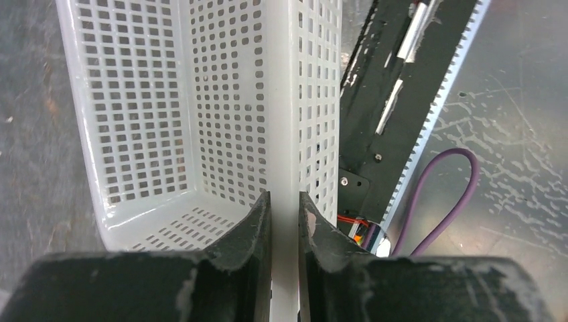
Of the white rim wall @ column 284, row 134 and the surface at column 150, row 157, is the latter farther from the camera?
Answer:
yep
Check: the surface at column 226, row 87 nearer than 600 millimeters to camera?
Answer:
yep
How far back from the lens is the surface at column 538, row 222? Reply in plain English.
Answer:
The camera sees the surface at column 538, row 222 at a depth of 385 millimeters.
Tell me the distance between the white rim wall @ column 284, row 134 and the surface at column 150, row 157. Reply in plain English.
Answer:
Measured point to point, the white rim wall @ column 284, row 134 and the surface at column 150, row 157 are 211 millimeters apart.
